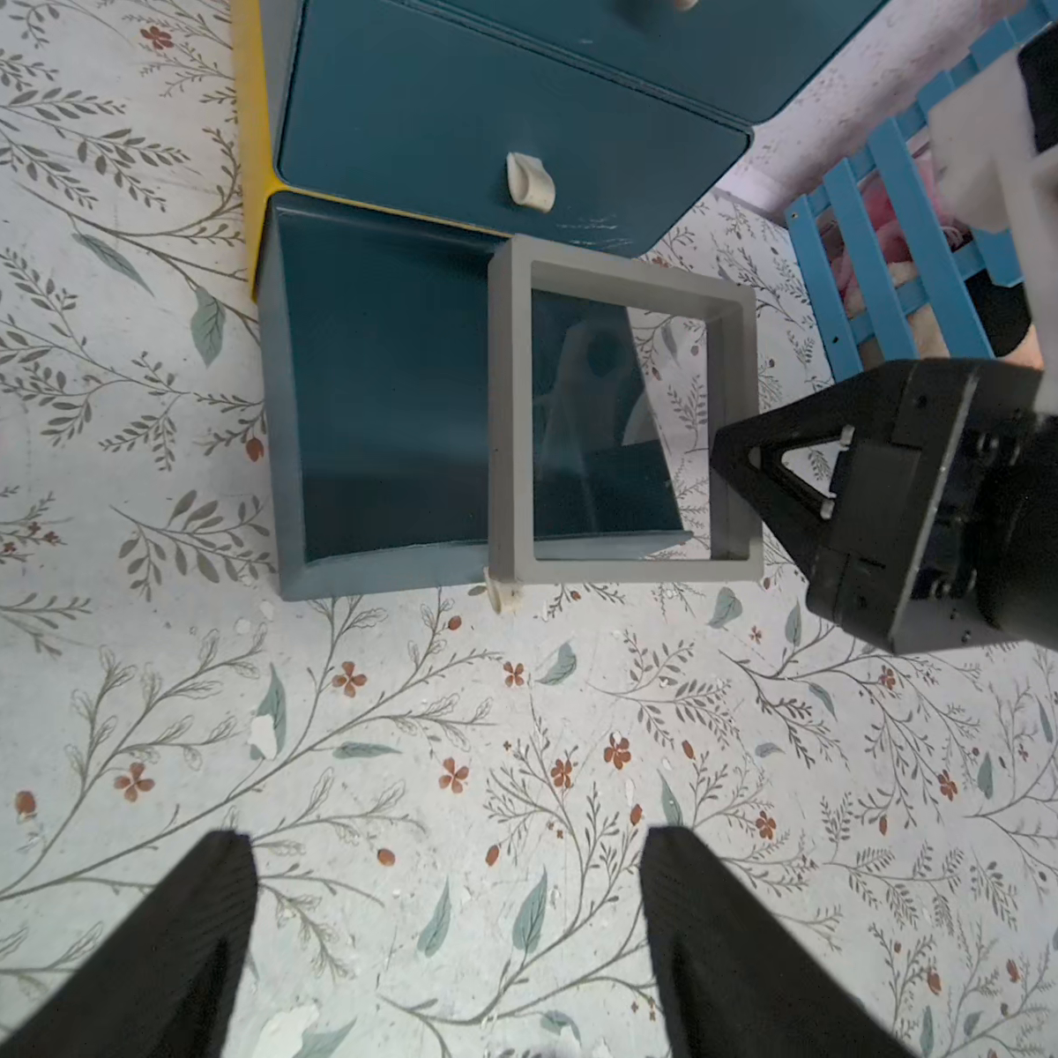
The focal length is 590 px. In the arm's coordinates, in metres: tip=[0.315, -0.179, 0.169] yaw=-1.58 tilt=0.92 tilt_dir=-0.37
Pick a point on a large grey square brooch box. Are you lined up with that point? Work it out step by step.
Large grey square brooch box: pixel (509, 431)
Where the gripper would land if lowered straight down: (291, 805)
Gap right in the image ≈ 0.040 m
Gap up in the image ≈ 0.109 m
Image right, in the arm's axes = (cos(yaw), sin(yaw)) = (cos(-1.58), sin(-1.58)) = (-0.009, -1.000)
Image up, in the arm's axes = (-sin(yaw), cos(yaw)) = (1.000, -0.009)
Move = gap right * image right + gap up * image up = 0.040 * (-0.009, -1.000) + 0.109 * (1.000, -0.009) = (0.109, -0.041) m
New position = tip + move = (0.315, -0.179) + (0.109, -0.041) = (0.424, -0.220) m
Distance to move = sqrt(0.109^2 + (-0.041)^2) = 0.116 m
Lined up (within 0.02 m)? 0.116 >= 0.02, so no
